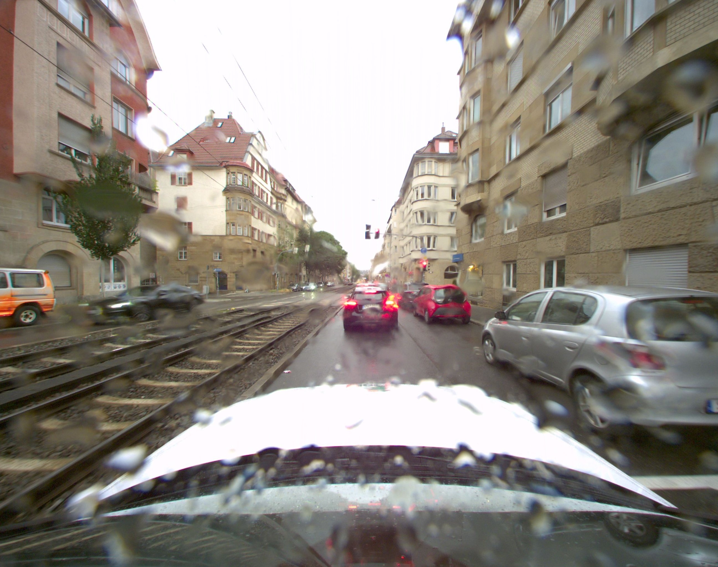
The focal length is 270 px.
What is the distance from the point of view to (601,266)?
25.3ft

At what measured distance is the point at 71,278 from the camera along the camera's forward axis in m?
15.2

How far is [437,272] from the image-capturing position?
35.1 m

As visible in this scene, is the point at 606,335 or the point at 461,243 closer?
the point at 606,335

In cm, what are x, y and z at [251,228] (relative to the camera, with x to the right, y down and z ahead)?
(-1546, -725, 3682)

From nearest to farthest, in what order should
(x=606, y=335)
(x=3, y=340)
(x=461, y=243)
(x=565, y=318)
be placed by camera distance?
(x=606, y=335), (x=565, y=318), (x=3, y=340), (x=461, y=243)

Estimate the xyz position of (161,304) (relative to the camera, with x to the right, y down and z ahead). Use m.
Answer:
(-8.54, 0.95, 11.35)

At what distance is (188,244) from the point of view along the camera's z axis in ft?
116

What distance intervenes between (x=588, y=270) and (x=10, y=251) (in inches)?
919

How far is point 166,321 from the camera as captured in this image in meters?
10.2

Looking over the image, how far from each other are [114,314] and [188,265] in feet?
95.4

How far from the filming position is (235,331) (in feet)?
29.3

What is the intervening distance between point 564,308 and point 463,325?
20.2 ft

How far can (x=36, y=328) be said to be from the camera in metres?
9.20

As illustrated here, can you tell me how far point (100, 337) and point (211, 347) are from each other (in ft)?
12.3

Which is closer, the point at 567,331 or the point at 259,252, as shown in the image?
the point at 567,331

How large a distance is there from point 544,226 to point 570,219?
1304 millimetres

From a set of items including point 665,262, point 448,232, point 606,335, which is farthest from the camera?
point 448,232

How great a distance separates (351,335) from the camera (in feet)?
27.3

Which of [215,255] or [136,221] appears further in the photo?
[215,255]

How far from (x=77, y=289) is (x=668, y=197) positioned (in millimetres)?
25148

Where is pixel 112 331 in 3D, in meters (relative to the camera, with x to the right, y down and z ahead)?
(-7.54, 1.47, 8.06)

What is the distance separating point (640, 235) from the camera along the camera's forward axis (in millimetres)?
6624
